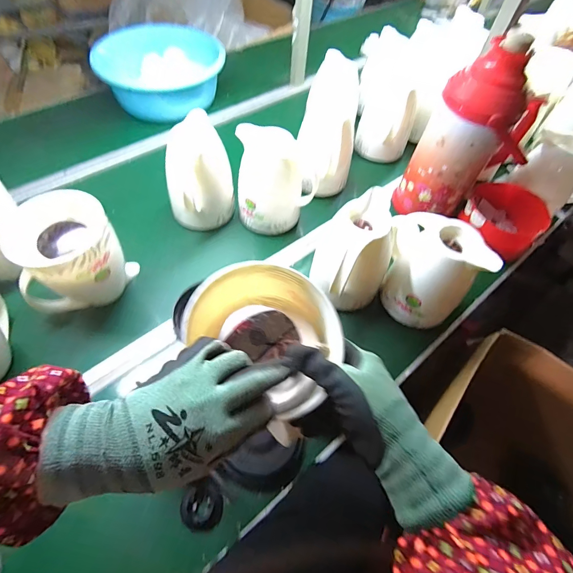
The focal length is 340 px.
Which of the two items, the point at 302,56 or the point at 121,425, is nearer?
the point at 121,425

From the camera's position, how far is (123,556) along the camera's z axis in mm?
464

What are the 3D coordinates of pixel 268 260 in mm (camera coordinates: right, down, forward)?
(-40, -57, 741)

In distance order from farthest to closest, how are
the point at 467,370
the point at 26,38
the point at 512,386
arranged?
1. the point at 26,38
2. the point at 512,386
3. the point at 467,370

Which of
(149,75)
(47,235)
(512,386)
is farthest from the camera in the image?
(149,75)

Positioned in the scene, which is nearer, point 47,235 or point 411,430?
point 411,430

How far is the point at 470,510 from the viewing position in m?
0.231

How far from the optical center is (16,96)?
1023mm

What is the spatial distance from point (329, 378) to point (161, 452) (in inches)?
5.61

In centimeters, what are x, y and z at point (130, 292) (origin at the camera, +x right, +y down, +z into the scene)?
(-31.3, 1.2, 67.7)

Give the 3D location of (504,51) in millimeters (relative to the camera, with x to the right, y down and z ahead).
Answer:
(377, -408, 586)

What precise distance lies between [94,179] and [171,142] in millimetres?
275

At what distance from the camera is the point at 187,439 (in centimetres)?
22.8

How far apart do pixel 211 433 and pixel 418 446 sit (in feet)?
0.499

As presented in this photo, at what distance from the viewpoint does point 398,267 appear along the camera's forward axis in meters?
0.638

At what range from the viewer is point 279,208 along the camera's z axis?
28.32 inches

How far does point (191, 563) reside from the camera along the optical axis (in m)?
0.457

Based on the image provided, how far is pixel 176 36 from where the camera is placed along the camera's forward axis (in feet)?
3.340

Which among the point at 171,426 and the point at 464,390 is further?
the point at 464,390

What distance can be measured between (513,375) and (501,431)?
163 millimetres

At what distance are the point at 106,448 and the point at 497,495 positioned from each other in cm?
27.2

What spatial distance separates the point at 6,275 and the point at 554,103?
4.989 feet

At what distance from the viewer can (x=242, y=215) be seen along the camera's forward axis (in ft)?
2.496
